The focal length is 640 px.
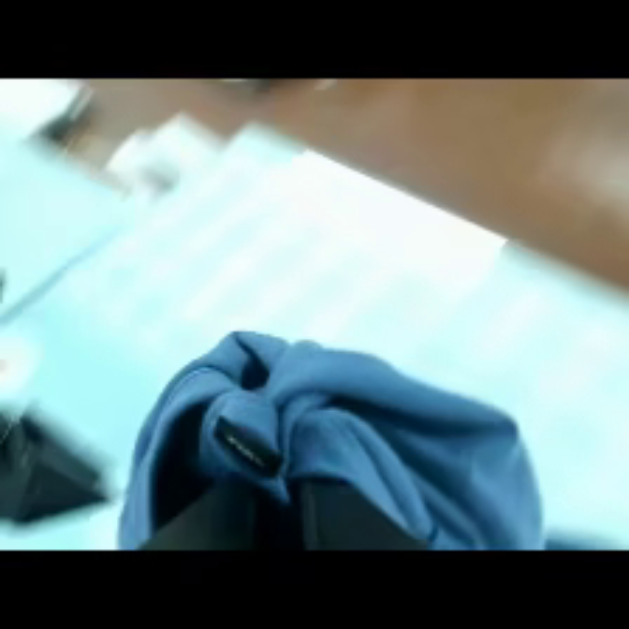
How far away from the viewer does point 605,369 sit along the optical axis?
61.5cm

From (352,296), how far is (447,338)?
11.2cm

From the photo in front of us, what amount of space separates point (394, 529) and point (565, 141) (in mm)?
761

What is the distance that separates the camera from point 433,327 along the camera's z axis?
67.8 cm

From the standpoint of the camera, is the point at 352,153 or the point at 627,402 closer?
the point at 627,402

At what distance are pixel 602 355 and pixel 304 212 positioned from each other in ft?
1.197

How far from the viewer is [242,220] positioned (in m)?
0.795

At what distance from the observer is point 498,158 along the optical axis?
0.777 meters

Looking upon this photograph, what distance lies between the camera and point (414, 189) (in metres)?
0.781

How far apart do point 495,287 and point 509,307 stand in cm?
2.9

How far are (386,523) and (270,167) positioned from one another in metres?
0.744

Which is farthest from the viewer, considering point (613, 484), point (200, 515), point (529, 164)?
point (529, 164)

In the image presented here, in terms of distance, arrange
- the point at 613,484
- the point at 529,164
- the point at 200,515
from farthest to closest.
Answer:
the point at 529,164
the point at 613,484
the point at 200,515

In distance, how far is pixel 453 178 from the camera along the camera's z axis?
77.5 centimetres

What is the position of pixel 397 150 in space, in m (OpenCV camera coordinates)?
(0.159, -0.256, 0.825)

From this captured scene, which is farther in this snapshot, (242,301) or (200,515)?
(242,301)

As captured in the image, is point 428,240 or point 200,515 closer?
point 200,515

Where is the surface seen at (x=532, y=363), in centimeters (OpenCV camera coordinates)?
(25.5, 1.4, 63.5)

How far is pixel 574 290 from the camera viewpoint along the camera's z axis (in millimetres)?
664

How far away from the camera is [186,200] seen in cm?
83.2

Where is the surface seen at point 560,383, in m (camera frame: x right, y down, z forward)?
(0.275, 0.033, 0.619)

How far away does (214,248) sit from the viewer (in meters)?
0.781

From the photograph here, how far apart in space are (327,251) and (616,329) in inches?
12.19
